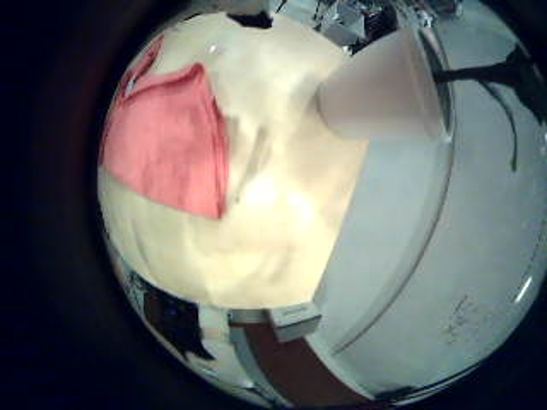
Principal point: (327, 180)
Estimate how far from the lens the spot at pixel (286, 120) is.
A) 0.119 m B) 0.219 m C) 0.736 m D) 0.401 m

B

the depth at the spot at pixel (253, 221)?
A) 0.221 m B) 0.144 m

A

I want the one farther from the camera, the spot at pixel (433, 149) or the spot at pixel (264, 178).
A) the spot at pixel (433, 149) B) the spot at pixel (264, 178)

A

Find the distance between the spot at pixel (322, 65) and the spot at pixel (390, 222).
A) 1.135 m B) 0.743 m

B

how far away is the spot at pixel (322, 65) from the camera in this shot
A) 0.225 m B) 0.081 m C) 0.135 m

A

How far does the spot at pixel (390, 222) lie from the point of view of this shot?
A) 0.340 m B) 0.650 m

B

How far do you reckon the spot at pixel (376, 98) is from the spot at pixel (264, 178)?
A) 0.464 m B) 0.218 m

B

Give the depth of the spot at pixel (376, 98) relative to the camera.
A) 0.212 m B) 0.133 m

B

